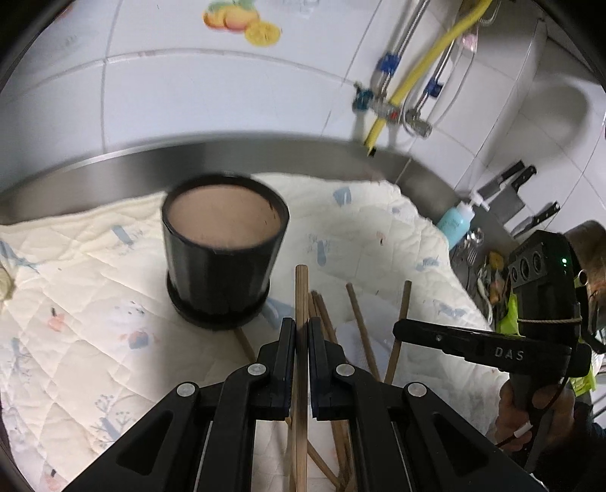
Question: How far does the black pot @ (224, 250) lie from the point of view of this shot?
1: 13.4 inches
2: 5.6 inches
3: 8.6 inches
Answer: 2

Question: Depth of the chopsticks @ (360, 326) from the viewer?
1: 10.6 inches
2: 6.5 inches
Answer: 1

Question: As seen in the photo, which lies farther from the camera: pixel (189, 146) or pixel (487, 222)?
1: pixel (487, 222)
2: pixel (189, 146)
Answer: 1

